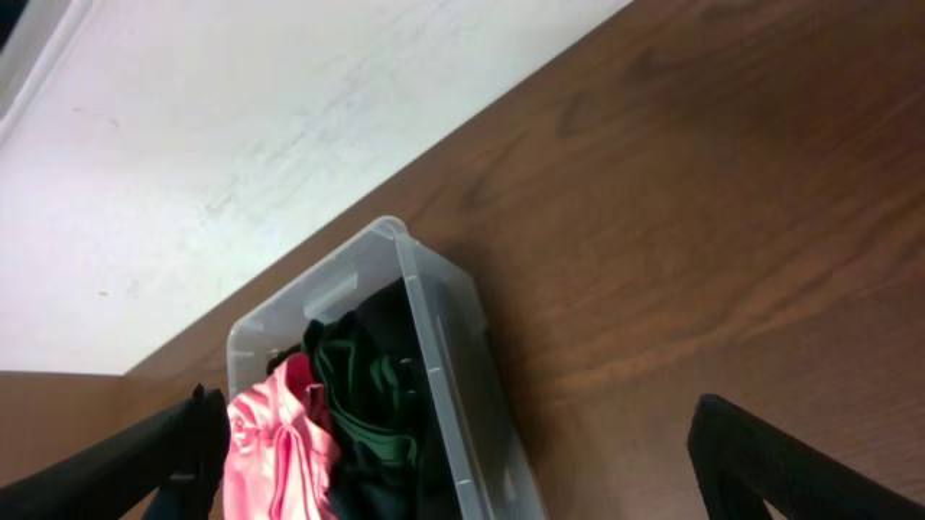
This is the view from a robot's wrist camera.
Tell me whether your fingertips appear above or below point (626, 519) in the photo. The fingertips appear above point (626, 519) in the photo.
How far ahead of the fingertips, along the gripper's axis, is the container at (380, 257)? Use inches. Estimated 13.0 inches.
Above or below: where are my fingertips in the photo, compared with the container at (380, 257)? In the photo, the fingertips are below the container at (380, 257).
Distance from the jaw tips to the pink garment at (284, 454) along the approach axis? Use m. 0.210 metres more.
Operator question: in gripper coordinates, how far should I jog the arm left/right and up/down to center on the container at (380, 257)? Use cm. Aligning the claw with the container at (380, 257) in gripper coordinates takes 7.5 centimetres to the left and 11.2 centimetres down.
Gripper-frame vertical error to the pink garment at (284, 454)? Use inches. For the arm to point straight at the pink garment at (284, 454), its up/down shift in the tool frame is 9.3 inches down.
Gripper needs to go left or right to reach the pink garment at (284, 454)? Going by the photo, left.
